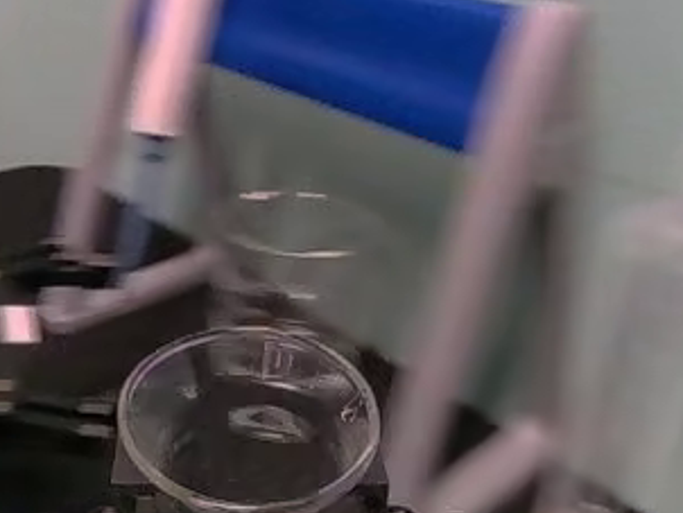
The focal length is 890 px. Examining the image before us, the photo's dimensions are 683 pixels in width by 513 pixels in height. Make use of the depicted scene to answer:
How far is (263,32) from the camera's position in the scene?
0.477 meters

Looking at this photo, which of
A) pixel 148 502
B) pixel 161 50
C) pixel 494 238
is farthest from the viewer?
pixel 161 50

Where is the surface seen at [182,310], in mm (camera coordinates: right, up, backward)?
(-117, -39, -647)

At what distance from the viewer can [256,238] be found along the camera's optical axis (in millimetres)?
570

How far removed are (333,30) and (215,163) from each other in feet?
0.733

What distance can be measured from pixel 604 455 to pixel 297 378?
369 mm

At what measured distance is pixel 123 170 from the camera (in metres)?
0.784

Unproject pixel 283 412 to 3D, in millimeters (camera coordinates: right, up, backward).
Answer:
(-11, -29, -170)

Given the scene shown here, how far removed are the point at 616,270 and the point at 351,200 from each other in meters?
0.240

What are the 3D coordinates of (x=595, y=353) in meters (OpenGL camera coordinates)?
(0.113, -0.043, -0.430)

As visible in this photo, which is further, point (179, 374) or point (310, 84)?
point (310, 84)

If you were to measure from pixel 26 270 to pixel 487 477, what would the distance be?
10.61 inches

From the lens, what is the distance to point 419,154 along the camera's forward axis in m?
0.567

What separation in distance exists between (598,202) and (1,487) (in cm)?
34.9

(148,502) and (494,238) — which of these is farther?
(494,238)

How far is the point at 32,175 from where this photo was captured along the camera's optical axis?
31.87 inches

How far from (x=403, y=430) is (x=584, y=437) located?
0.299 feet

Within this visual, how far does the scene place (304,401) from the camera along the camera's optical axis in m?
0.169

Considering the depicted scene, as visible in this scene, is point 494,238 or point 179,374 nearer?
point 179,374

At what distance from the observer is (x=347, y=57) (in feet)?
1.456

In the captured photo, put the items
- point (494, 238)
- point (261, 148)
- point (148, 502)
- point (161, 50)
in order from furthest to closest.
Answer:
point (261, 148) → point (161, 50) → point (494, 238) → point (148, 502)

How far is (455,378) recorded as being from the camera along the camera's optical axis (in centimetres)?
41.7

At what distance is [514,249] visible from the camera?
51.8 centimetres
